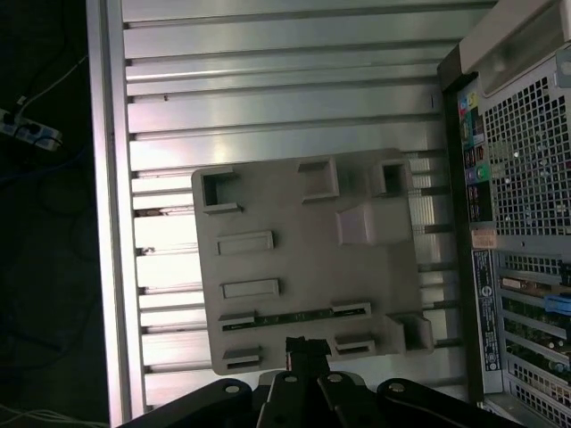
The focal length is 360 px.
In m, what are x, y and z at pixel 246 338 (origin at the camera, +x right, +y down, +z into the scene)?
(-0.037, 0.118, 0.350)

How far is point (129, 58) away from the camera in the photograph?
1.211 ft

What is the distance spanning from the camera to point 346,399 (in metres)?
0.095

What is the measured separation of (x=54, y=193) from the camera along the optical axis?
115.9 cm

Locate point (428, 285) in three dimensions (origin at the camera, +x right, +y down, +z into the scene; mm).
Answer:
(150, 69, 365)

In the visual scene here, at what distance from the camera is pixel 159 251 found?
363 mm

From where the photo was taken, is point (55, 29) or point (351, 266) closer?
point (351, 266)

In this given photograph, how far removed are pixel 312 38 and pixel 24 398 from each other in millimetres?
1394

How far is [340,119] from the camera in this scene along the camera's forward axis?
370 millimetres

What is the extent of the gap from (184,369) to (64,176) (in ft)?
3.478

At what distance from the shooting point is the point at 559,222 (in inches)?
9.43

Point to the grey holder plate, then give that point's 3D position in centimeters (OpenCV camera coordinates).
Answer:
(303, 259), at (2.0, 4.1, 35.5)

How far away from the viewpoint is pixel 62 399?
3.729 ft

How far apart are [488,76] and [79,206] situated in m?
1.210

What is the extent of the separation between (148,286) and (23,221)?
1.070 m

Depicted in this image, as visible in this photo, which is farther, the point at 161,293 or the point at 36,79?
the point at 36,79

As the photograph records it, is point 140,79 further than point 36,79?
No

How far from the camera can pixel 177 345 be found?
0.358m
